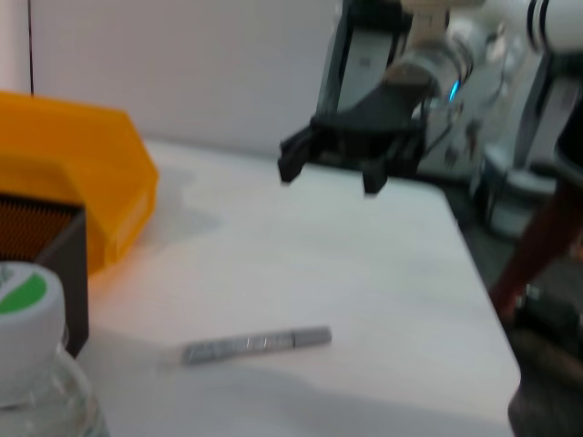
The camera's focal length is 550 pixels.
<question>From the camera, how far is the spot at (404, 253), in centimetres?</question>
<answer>68.3 cm</answer>
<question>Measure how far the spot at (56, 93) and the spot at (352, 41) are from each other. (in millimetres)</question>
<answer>1685 mm</answer>
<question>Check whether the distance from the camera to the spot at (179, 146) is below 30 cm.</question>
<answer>No</answer>
